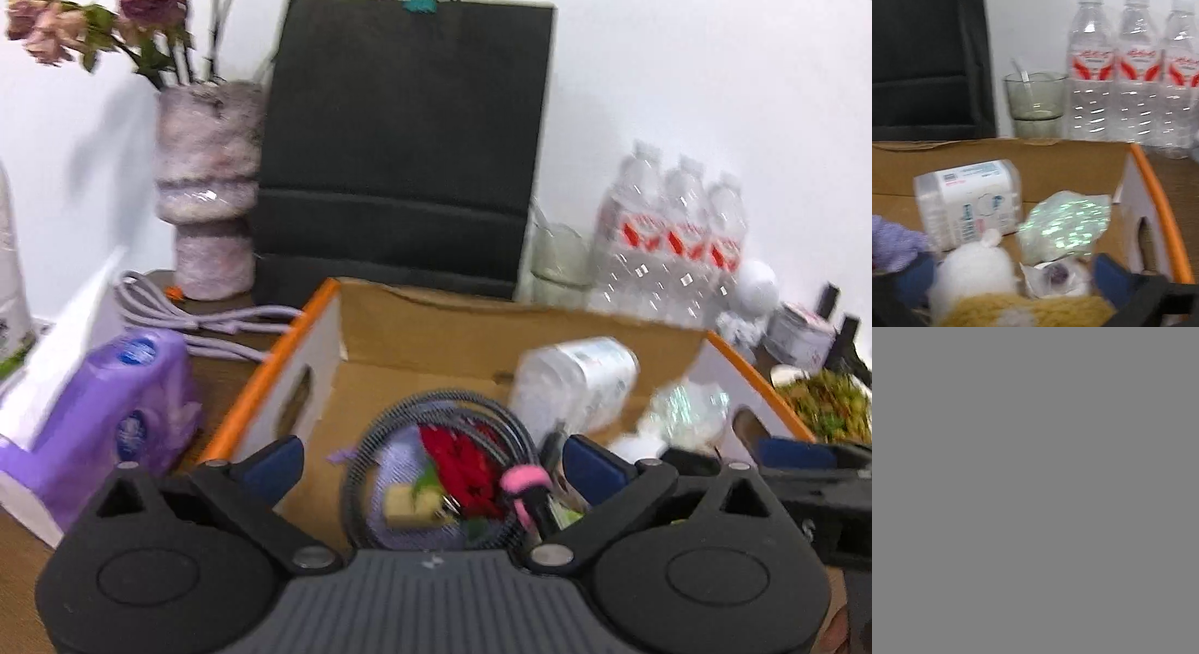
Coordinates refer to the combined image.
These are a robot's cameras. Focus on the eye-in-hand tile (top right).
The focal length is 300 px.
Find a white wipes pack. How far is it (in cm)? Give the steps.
Location: (970, 206)
Endpoints: (921, 216), (1020, 190)
Apparent size = √((1020 - 921)² + (216 - 190)²) = 102 px
Physical size ≈ 8.3 cm
Distance = focal length × physical size / apparent size = 300 × 8.3 / 102 = 24.4 cm
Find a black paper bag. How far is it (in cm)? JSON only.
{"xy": [901, 48], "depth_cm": 32.9}
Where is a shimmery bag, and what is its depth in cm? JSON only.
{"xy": [1062, 222], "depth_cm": 20.6}
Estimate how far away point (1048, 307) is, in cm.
14.1
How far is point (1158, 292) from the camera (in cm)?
7.7
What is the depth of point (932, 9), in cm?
29.7
